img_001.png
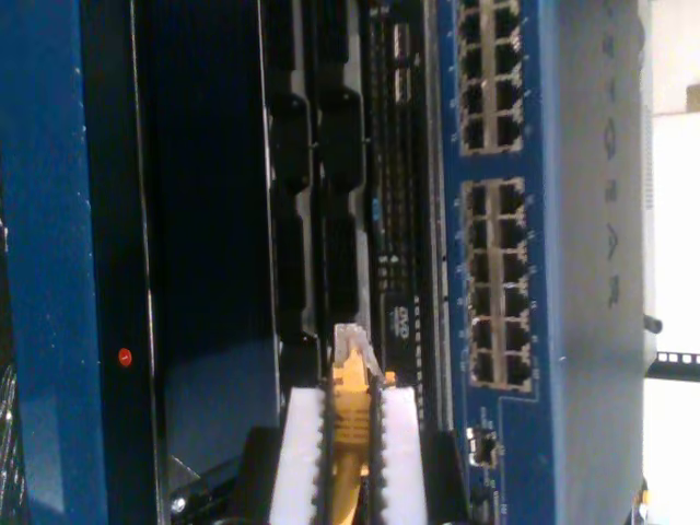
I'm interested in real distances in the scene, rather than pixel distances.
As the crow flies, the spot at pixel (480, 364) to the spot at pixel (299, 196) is 11.2 centimeters.
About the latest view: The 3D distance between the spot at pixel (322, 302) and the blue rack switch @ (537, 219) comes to 10.3 centimeters.
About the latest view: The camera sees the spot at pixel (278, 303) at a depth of 32.1 centimeters.
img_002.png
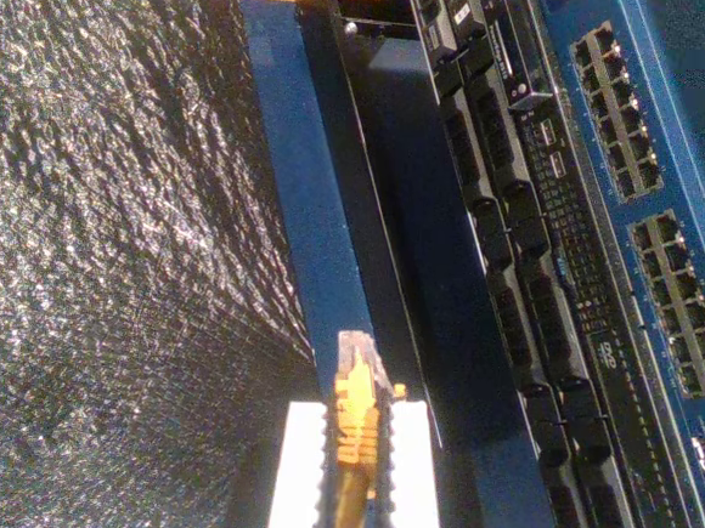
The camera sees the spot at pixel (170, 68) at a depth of 46.7 centimeters.
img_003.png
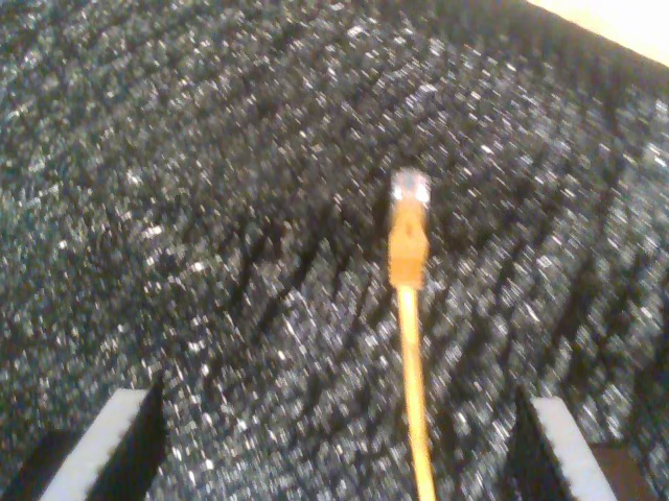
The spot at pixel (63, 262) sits 22.5 centimeters from the camera.
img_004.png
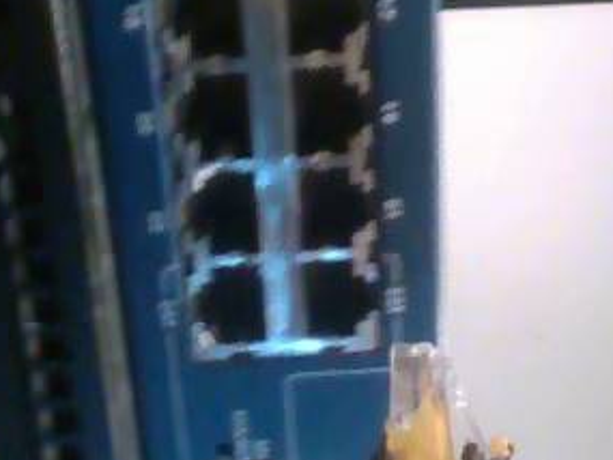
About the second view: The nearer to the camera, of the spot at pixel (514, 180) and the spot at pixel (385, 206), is the spot at pixel (514, 180).
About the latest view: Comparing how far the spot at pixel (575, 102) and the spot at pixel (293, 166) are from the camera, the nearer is the spot at pixel (293, 166).
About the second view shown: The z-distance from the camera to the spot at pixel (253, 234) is 47.8 centimeters.
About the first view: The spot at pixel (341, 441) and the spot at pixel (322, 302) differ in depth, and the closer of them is the spot at pixel (341, 441).
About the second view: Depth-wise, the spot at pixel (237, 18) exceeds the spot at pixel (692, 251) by 15.4 centimeters.
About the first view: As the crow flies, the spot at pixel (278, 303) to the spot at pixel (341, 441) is 19.7 centimeters.
